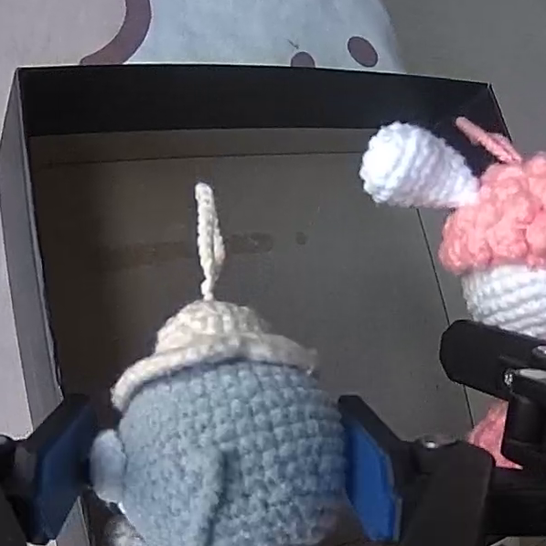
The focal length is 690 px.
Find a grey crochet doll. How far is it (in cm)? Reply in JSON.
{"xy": [223, 465], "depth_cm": 11.6}
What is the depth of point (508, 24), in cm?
71.4
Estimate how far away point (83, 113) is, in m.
0.228
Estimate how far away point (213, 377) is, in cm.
12.6
